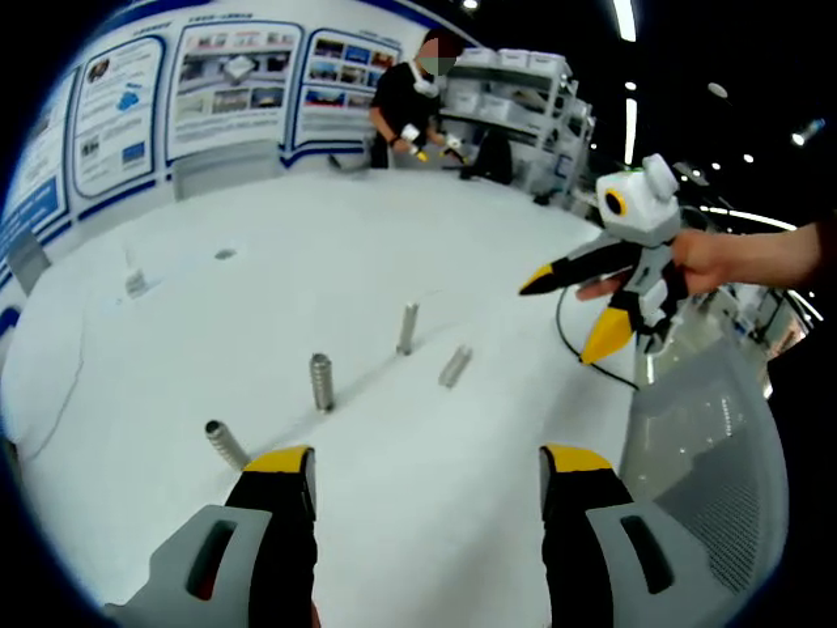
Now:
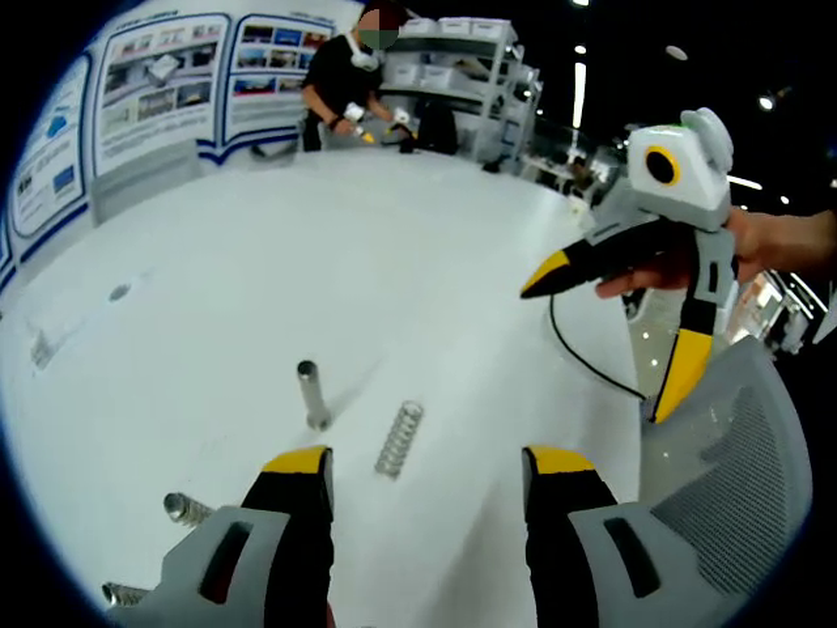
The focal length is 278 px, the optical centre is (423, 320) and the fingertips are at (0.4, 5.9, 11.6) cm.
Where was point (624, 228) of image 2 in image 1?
[595, 248]
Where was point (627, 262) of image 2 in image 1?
[598, 273]
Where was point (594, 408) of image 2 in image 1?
[581, 391]
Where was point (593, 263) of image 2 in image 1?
[571, 273]
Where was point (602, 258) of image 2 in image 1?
[578, 270]
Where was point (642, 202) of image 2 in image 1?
[609, 229]
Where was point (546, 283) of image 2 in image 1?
[536, 285]
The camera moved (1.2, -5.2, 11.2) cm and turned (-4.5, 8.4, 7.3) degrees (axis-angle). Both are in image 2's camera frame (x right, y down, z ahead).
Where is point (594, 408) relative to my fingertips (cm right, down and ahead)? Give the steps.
Same point in image 1: (581, 391)
Lens distortion: too large to triangulate
Depth ≈ 21.2 cm
Right of the camera ≈ 15.8 cm
Down from the camera ≈ 8.1 cm
Offset = (right, down, depth) − fingertips = (15.8, 8.1, 21.2) − (0.4, 5.9, 11.6) = (15.4, 2.2, 9.6) cm
Between the fingers? no
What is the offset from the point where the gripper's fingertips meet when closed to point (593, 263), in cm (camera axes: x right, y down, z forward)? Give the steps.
Same point in image 1: (571, 273)
Lens distortion: too large to triangulate
Depth ≈ 17.5 cm
Right of the camera ≈ 12.5 cm
Down from the camera ≈ -4.2 cm
Offset = (right, down, depth) − fingertips = (12.5, -4.2, 17.5) − (0.4, 5.9, 11.6) = (12.1, -10.1, 5.9) cm
Between the fingers? no
